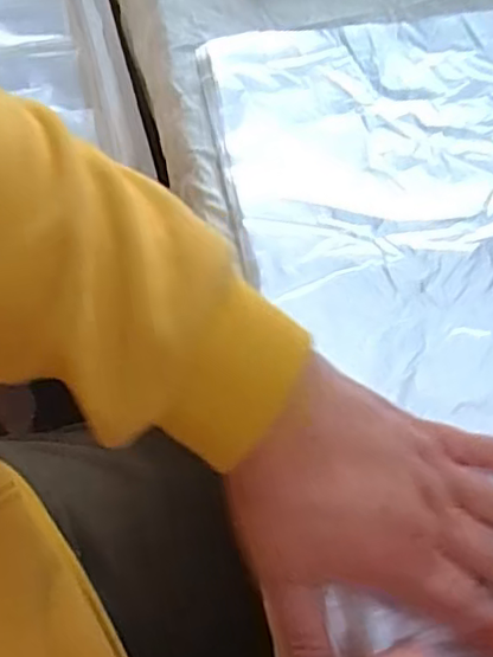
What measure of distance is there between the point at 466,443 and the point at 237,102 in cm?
23.8

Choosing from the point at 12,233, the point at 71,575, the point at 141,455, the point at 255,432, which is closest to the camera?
the point at 12,233

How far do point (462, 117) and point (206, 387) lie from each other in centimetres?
27.9

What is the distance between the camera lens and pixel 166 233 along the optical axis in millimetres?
287

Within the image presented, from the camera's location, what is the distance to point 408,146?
45.2 centimetres

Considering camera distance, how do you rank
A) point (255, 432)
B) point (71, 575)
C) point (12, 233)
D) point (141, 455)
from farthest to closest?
point (141, 455) → point (71, 575) → point (255, 432) → point (12, 233)

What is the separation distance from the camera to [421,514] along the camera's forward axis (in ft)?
1.079

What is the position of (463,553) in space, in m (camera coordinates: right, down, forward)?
(0.091, 0.095, 0.334)

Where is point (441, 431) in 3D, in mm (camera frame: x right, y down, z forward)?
(90, 47, 360)

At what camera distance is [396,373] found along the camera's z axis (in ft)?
1.299

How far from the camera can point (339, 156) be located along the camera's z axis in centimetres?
44.1

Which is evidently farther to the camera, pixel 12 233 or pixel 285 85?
pixel 285 85

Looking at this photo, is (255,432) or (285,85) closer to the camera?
(255,432)

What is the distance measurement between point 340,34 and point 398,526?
1.038 ft

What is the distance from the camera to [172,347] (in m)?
0.279

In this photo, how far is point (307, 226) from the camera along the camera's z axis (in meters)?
0.417

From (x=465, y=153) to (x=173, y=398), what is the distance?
0.267m

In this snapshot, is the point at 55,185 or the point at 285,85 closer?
the point at 55,185

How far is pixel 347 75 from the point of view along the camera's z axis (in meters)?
0.470

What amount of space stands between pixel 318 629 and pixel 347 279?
177 mm

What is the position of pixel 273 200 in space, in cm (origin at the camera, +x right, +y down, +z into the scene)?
(1.4, -7.4, 42.0)

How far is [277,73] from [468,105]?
0.121 m

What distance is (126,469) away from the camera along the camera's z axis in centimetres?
44.0
